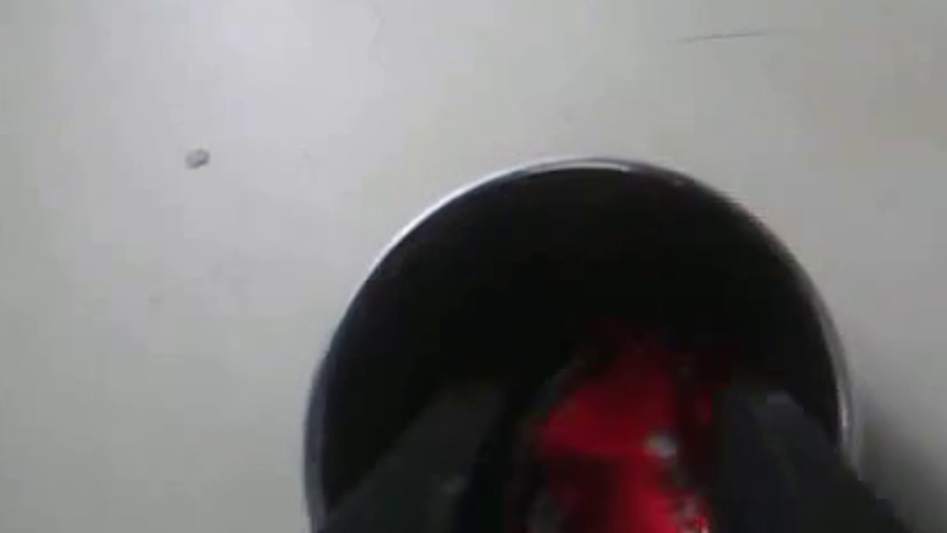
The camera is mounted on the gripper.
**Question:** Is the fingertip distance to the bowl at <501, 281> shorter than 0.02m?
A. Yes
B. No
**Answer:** B.

